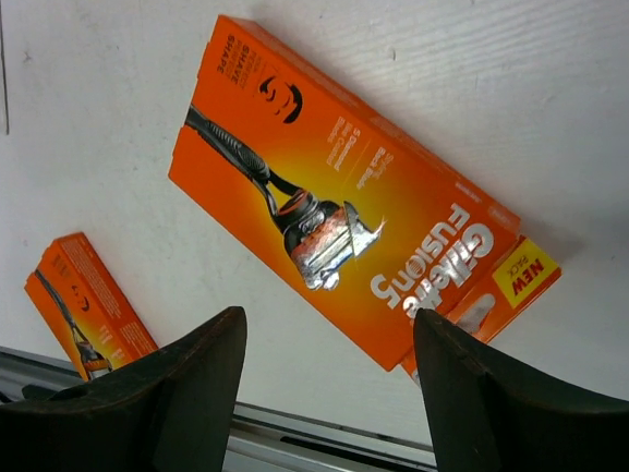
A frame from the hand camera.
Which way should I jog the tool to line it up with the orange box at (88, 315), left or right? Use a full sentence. The orange box at (88, 315) is positioned to the gripper's left.
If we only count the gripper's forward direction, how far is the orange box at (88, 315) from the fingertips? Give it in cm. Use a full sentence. The fingertips would come level with the orange box at (88, 315) after a forward move of 11.6 cm.
